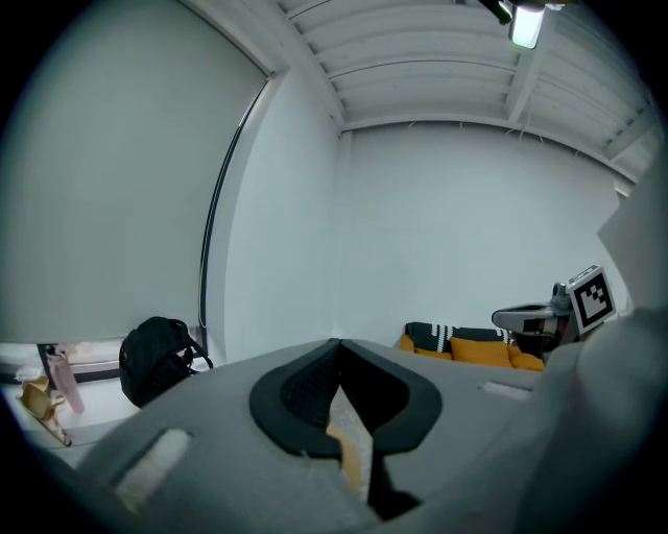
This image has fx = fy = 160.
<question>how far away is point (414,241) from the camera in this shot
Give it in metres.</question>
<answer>It's roughly 1.314 metres from the lens.</answer>
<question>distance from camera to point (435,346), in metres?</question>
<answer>Roughly 1.056 metres from the viewpoint.</answer>
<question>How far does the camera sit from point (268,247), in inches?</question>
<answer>35.1 inches from the camera.</answer>
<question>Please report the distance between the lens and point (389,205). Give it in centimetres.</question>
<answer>I'd say 141.7 centimetres.</answer>
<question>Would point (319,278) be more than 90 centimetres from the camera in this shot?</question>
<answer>Yes.</answer>
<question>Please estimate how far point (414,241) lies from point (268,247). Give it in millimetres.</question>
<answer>That's roughly 1180 millimetres.</answer>
